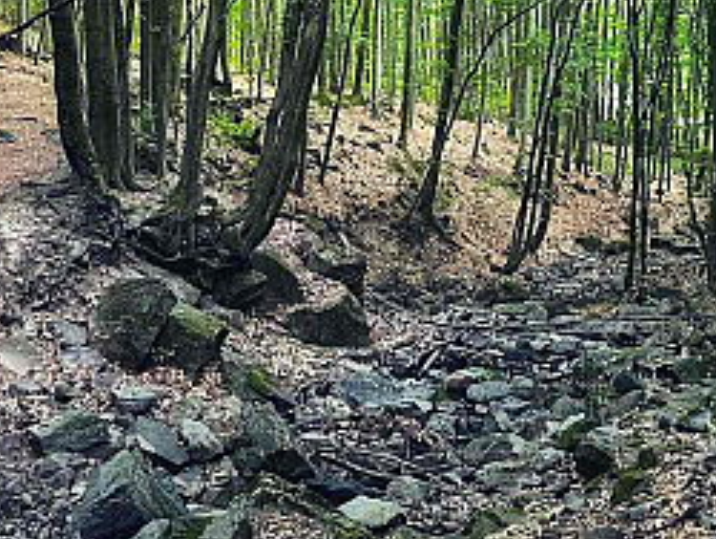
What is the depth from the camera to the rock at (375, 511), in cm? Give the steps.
Edges: (338, 507), (404, 517)
Actual span across the view ≈ 39.4 cm
Apparent span = √((404 − 338)² + (517 − 507)²) = 67 px
Focal length ≈ 1140 px
Distance = focal length × actual span / apparent span = 1140 × 39.4 / 67 = 670.4 cm
